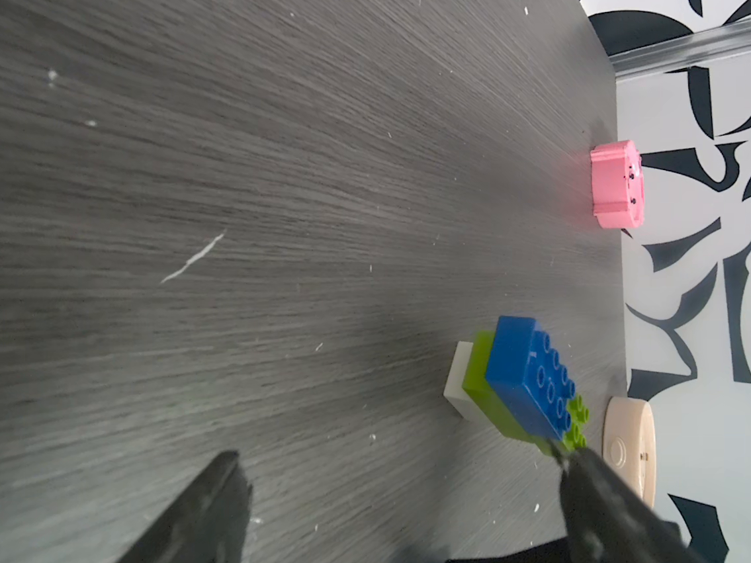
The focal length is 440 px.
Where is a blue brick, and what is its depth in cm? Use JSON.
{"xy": [528, 379], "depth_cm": 19.7}
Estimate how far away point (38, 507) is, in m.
0.10
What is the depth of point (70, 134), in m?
0.11
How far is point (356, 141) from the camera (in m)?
0.20
